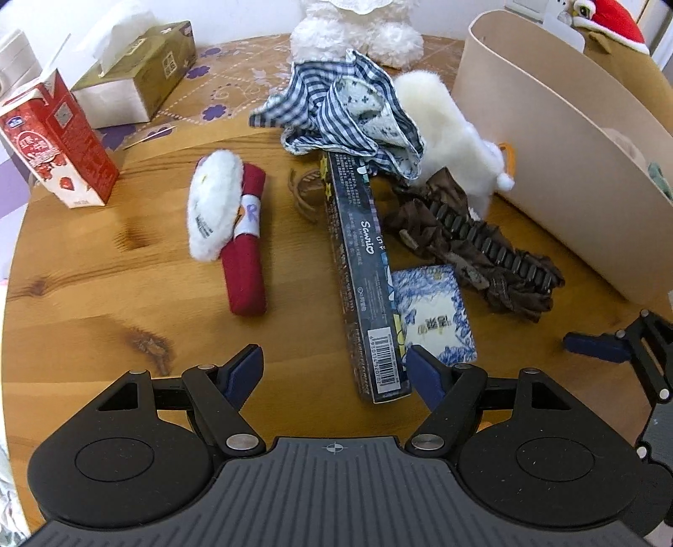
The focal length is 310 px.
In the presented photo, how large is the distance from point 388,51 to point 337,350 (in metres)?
0.318

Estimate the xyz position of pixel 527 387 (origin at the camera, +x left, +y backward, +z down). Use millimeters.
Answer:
(-54, -72, 31)

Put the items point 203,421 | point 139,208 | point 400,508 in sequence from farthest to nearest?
1. point 139,208
2. point 203,421
3. point 400,508

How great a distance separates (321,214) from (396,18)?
0.830 ft

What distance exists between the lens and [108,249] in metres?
0.202

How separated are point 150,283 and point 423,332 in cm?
18.4

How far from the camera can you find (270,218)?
21.9cm

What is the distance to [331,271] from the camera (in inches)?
8.10

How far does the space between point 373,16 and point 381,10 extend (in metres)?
0.012

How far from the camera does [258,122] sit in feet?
0.552

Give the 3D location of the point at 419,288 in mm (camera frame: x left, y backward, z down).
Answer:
(-50, -181, 7)

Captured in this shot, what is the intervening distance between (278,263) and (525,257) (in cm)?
16.3

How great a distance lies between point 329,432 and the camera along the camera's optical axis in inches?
6.56

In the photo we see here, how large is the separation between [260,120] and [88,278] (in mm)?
180

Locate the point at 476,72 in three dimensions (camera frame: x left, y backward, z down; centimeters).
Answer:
(-9.4, -16.1, -13.6)

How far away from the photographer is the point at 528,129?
164mm

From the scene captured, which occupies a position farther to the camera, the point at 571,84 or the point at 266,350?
the point at 571,84

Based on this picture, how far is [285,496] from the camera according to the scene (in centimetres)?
4.5

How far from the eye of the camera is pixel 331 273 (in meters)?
0.205

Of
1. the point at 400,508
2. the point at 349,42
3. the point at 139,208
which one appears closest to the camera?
the point at 400,508

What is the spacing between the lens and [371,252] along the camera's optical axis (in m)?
0.174

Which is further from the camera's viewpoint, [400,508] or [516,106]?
[516,106]

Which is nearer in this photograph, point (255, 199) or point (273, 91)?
point (255, 199)
